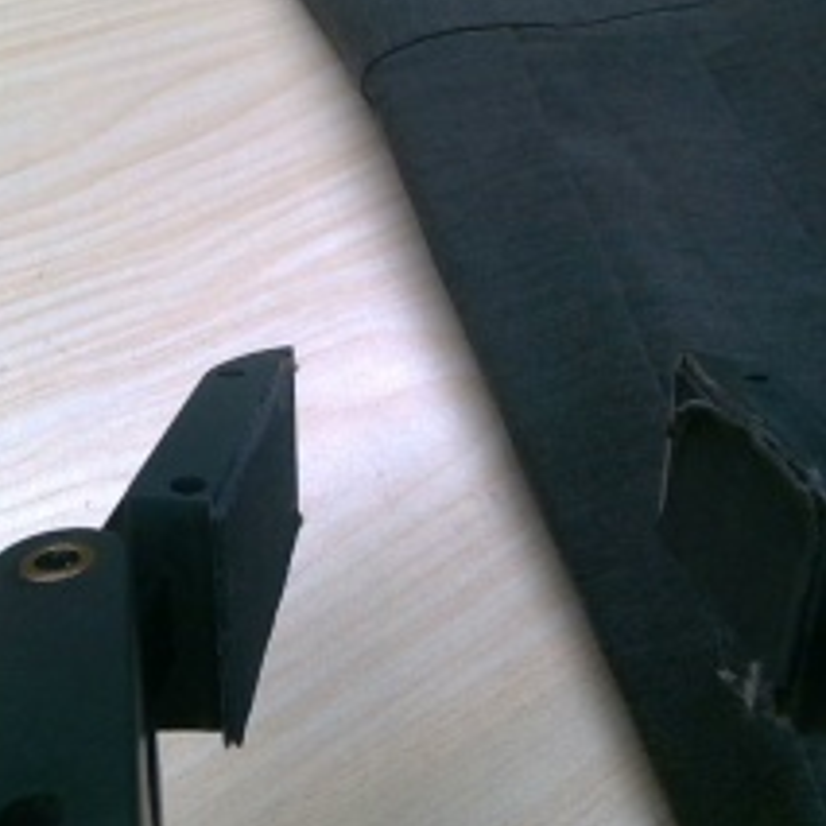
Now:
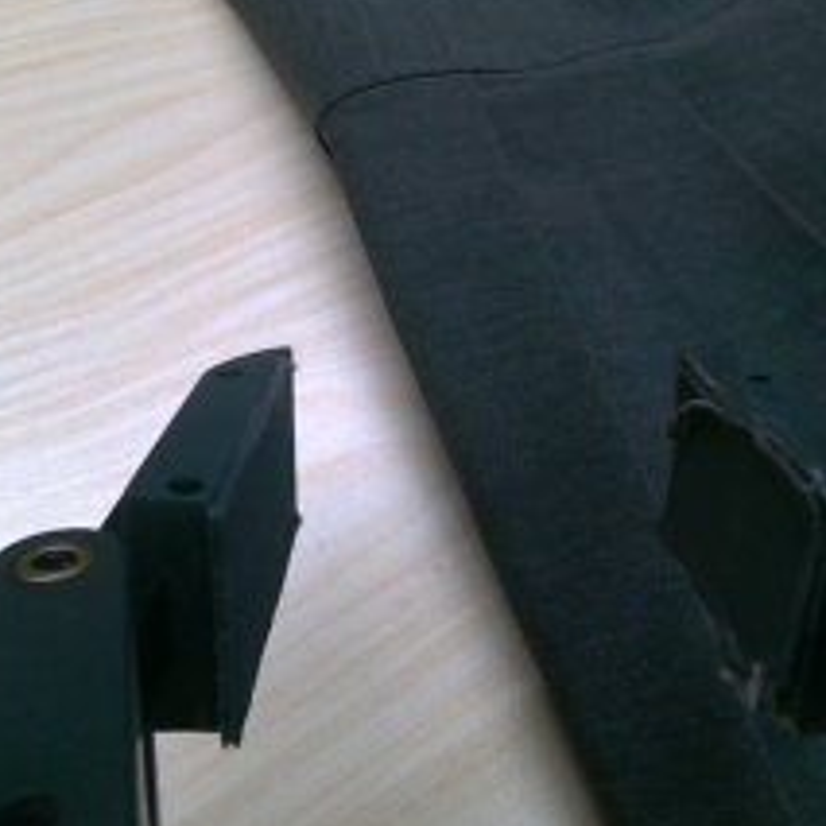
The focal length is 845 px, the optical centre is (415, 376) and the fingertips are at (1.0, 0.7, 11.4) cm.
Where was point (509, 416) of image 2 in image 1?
[543, 358]
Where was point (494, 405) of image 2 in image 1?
[527, 348]
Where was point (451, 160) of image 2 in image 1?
[488, 114]
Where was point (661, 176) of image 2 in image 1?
[693, 135]
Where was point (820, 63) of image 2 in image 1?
out of view
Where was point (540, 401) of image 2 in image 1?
[570, 344]
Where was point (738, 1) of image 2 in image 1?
out of view
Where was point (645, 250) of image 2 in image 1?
[676, 200]
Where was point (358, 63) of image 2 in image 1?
[400, 21]
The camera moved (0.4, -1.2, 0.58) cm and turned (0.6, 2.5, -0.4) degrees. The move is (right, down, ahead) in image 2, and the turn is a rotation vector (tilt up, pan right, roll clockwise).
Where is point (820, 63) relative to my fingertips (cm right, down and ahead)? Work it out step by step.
Same point in image 1: out of view, so can't triangulate
Estimated depth ≈ 26.1 cm
Right of the camera ≈ 12.6 cm
Down from the camera ≈ -9.8 cm
Offset = (right, down, depth) − fingertips = (12.6, -9.8, 26.1) − (1.0, 0.7, 11.4) = (11.6, -10.5, 14.7) cm
Is that point where the fingertips would close? no
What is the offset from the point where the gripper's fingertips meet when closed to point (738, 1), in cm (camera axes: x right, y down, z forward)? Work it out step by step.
Same point in image 1: out of view, so can't triangulate
Estimated depth ≈ 27.2 cm
Right of the camera ≈ 10.5 cm
Down from the camera ≈ -12.2 cm
Offset = (right, down, depth) − fingertips = (10.5, -12.2, 27.2) − (1.0, 0.7, 11.4) = (9.5, -12.9, 15.8) cm
Is that point where the fingertips would close? no
